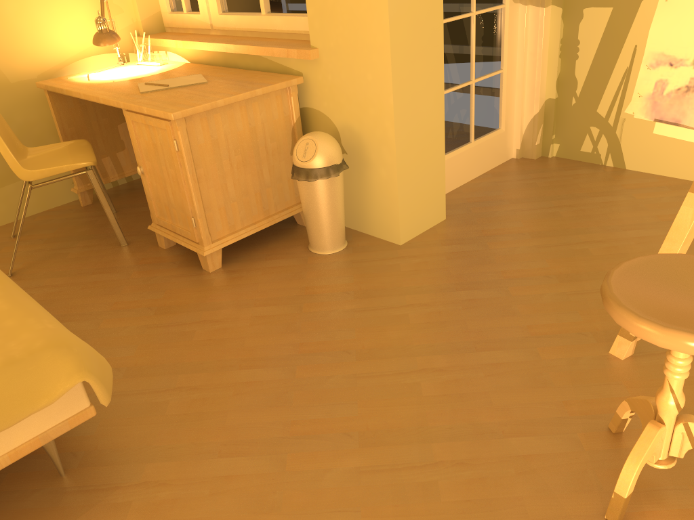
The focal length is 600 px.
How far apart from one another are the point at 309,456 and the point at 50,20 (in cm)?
286

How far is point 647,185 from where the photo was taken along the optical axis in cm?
306

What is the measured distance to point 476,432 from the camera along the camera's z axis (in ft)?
5.52

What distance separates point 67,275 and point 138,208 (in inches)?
29.6

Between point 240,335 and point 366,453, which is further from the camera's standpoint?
point 240,335

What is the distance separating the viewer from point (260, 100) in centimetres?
262

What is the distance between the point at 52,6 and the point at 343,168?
1.97 metres

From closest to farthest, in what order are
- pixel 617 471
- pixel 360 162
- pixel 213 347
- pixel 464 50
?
1. pixel 617 471
2. pixel 213 347
3. pixel 360 162
4. pixel 464 50

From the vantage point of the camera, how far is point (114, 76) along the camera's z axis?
3138 mm

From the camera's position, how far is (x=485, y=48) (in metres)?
3.12

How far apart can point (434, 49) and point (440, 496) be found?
179 centimetres

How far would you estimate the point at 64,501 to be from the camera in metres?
1.60

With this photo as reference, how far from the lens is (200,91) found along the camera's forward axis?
259 cm

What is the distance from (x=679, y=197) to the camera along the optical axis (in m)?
2.91

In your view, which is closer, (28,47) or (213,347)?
(213,347)

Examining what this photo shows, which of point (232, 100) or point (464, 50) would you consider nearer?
point (232, 100)

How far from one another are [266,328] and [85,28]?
2.28 meters

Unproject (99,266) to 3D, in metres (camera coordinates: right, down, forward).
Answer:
(-1.16, 0.03, 2.81)

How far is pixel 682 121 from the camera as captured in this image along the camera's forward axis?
5.13 feet

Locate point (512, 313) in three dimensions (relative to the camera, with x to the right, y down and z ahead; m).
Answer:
(0.60, 0.19, 2.18)

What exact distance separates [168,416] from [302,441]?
451mm

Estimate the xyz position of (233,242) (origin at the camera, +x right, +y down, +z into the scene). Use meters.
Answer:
(-0.51, -0.08, 2.67)

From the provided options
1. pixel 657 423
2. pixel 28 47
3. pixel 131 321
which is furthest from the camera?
pixel 28 47
